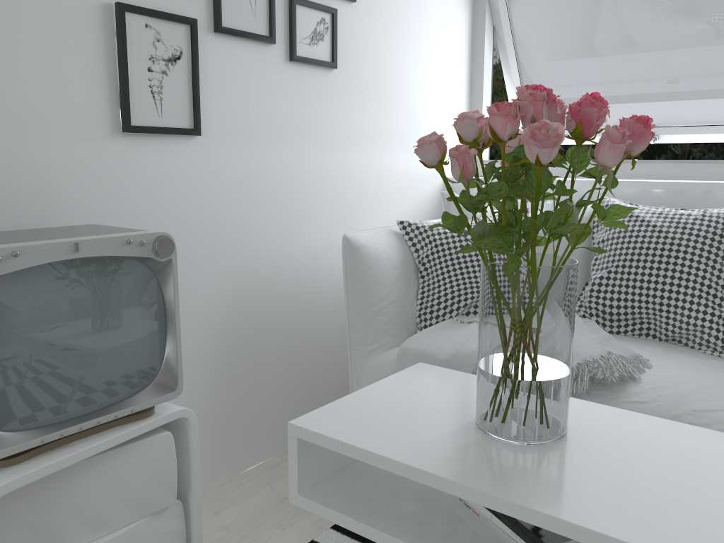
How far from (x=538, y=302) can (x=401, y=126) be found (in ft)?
5.33

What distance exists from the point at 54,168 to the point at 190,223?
0.40 meters

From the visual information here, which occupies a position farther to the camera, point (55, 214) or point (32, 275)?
point (55, 214)

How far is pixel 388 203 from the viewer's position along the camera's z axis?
249 centimetres

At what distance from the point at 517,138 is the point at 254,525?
4.08ft

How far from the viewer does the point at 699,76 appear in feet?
8.44

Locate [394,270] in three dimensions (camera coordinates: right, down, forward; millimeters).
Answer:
(107, -3, 2032)

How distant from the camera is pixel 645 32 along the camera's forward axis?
2581 mm

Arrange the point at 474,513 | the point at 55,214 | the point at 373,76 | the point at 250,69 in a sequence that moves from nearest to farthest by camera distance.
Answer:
the point at 474,513 → the point at 55,214 → the point at 250,69 → the point at 373,76

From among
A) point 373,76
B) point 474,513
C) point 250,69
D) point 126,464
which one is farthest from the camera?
point 373,76

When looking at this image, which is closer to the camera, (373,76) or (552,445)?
(552,445)

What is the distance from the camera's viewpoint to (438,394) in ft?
4.26

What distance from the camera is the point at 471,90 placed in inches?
114

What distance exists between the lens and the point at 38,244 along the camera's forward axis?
1.05 m

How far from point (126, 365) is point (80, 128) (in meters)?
0.62

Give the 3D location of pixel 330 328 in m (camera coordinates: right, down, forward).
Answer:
(-0.11, 0.21, 2.29)

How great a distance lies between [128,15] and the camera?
1.53 metres

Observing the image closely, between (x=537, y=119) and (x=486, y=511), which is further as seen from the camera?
(x=486, y=511)

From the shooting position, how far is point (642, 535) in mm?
807

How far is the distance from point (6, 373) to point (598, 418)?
41.2 inches

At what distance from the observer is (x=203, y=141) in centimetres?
176

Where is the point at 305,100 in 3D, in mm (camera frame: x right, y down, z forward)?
(-185, -562, 2063)

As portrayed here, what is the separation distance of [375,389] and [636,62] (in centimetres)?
210
